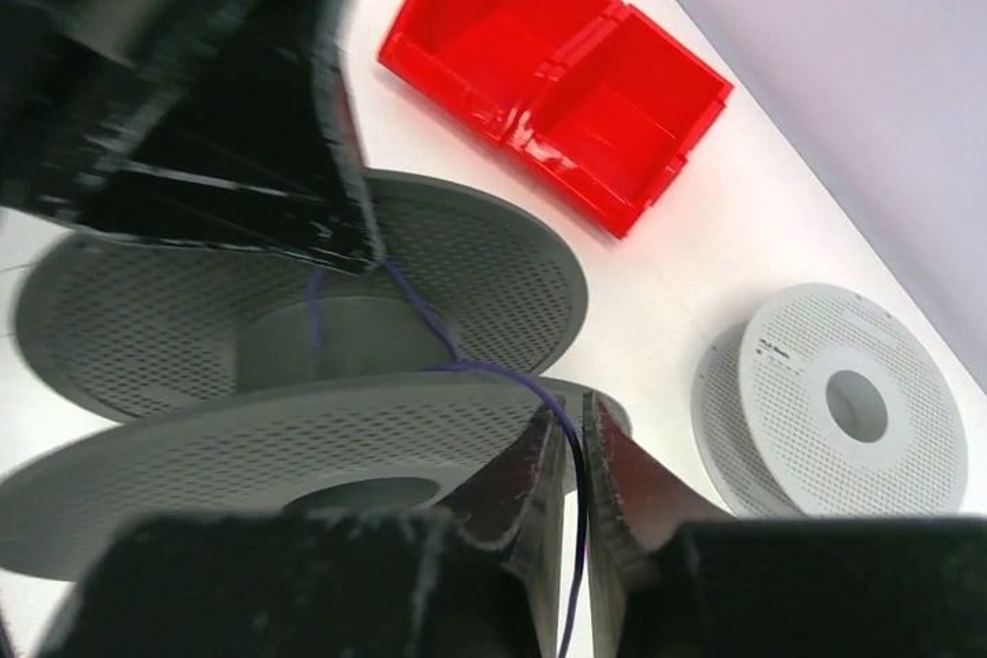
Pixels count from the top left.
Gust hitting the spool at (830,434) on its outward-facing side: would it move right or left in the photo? left
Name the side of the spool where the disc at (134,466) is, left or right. left
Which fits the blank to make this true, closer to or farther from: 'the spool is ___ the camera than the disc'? farther from
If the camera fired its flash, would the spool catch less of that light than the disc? yes
